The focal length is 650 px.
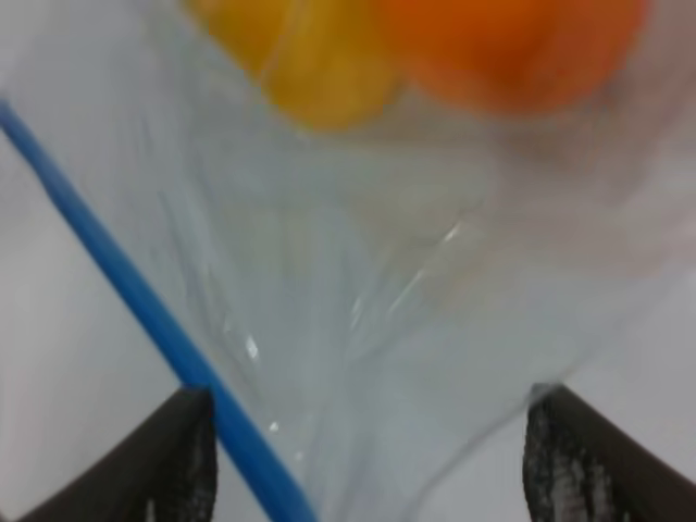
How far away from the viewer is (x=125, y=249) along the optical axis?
0.354 m

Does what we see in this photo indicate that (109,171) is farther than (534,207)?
Yes

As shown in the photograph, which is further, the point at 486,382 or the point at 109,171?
the point at 109,171

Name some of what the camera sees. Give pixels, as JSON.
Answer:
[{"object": "strip", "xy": [141, 305]}]

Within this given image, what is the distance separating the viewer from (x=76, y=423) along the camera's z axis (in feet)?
1.198

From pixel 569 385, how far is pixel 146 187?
0.237 meters

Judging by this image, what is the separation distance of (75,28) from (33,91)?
54mm

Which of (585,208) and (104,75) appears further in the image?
(104,75)

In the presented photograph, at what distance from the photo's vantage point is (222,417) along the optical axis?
30.1cm

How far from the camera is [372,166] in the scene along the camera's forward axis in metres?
0.263

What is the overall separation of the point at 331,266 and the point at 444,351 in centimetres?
6.2

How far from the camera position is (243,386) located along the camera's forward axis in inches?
11.60

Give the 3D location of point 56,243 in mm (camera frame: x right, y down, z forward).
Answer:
(-173, -13, 394)

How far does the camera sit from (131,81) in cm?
36.5

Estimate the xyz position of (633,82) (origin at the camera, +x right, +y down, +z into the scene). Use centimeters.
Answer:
(8.9, -5.7, 20.5)

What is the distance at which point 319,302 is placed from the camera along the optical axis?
0.273 meters

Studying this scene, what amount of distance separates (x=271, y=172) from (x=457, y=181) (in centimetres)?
9.4

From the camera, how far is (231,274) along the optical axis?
30.5cm
